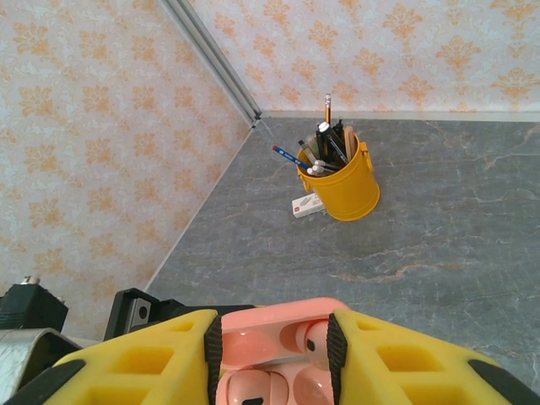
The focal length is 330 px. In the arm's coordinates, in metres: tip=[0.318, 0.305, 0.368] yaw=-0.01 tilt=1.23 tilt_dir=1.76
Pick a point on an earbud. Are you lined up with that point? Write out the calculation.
Earbud: at (251, 387)
Spot straight below the gripper: (314, 351)
Offset right in the image ≈ -0.026 m
Offset up in the image ≈ -0.009 m
Image right, in the arm's axes = (cos(yaw), sin(yaw)) = (cos(-0.01), sin(-0.01)) = (1.000, -0.010)
Image up, in the arm's axes = (-sin(yaw), cos(yaw)) = (0.010, 1.000)
Move = offset right * image right + offset up * image up = -0.026 * (1.000, -0.010) + (-0.009) * (0.010, 1.000) = (-0.026, -0.009) m
Target = tip + move = (0.318, 0.305) + (-0.026, -0.009) = (0.292, 0.296) m
Distance to move = sqrt((-0.026)^2 + (-0.009)^2) = 0.028 m
Lined up (within 0.02 m)? 0.028 >= 0.02, so no
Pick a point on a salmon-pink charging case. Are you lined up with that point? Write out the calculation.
Salmon-pink charging case: at (274, 360)
Spot straight below the gripper: (314, 351)
Offset right in the image ≈ -0.019 m
Offset up in the image ≈ 0.000 m
Image right, in the arm's axes = (cos(yaw), sin(yaw)) = (cos(-0.01), sin(-0.01)) = (1.000, -0.010)
Image up, in the arm's axes = (-sin(yaw), cos(yaw)) = (0.010, 1.000)
Move = offset right * image right + offset up * image up = -0.019 * (1.000, -0.010) + 0.000 * (0.010, 1.000) = (-0.019, 0.000) m
Target = tip + move = (0.318, 0.305) + (-0.019, 0.000) = (0.299, 0.305) m
Distance to move = sqrt((-0.019)^2 + 0.000^2) = 0.019 m
Lined up (within 0.02 m)? 0.019 < 0.02, so yes
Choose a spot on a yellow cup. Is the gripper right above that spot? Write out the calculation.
Yellow cup: at (349, 193)
Spot straight below the gripper: (314, 351)
Offset right in the image ≈ -0.030 m (measured in the arm's xy plane; from this camera angle, the point appears right of the landing spot)
Offset up in the image ≈ 0.286 m
Image right, in the arm's axes = (cos(yaw), sin(yaw)) = (cos(-0.01), sin(-0.01)) = (1.000, -0.010)
Image up, in the arm's axes = (-sin(yaw), cos(yaw)) = (0.010, 1.000)
Move = offset right * image right + offset up * image up = -0.030 * (1.000, -0.010) + 0.286 * (0.010, 1.000) = (-0.027, 0.286) m
Target = tip + move = (0.318, 0.305) + (-0.027, 0.286) = (0.291, 0.591) m
Distance to move = sqrt((-0.027)^2 + 0.286^2) = 0.287 m
Lined up (within 0.02 m)? 0.287 >= 0.02, so no
